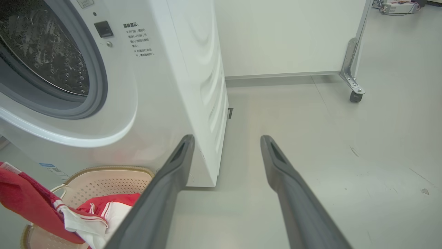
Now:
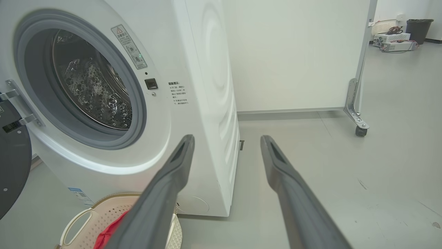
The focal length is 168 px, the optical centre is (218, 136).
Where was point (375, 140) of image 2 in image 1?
[370, 106]
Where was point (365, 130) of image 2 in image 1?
[360, 95]
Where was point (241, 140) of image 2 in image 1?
[230, 108]
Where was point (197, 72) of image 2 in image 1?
[163, 11]
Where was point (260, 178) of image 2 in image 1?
[249, 147]
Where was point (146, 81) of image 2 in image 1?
[96, 25]
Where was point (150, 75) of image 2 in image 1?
[100, 16]
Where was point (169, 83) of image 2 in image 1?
[124, 26]
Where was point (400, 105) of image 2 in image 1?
[397, 71]
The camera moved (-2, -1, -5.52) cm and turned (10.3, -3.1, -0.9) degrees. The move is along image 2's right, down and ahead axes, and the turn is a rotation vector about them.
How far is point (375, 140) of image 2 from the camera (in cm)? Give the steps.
In image 1: (370, 106)
Lens distortion: too large to triangulate
Depth: about 72.0 cm
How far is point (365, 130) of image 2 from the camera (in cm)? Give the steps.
In image 1: (360, 95)
Lens distortion: too large to triangulate
Depth: about 72.9 cm
